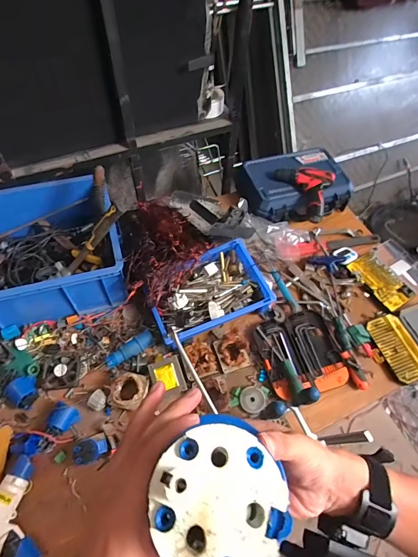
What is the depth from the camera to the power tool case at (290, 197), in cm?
112.4
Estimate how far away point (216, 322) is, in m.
0.86
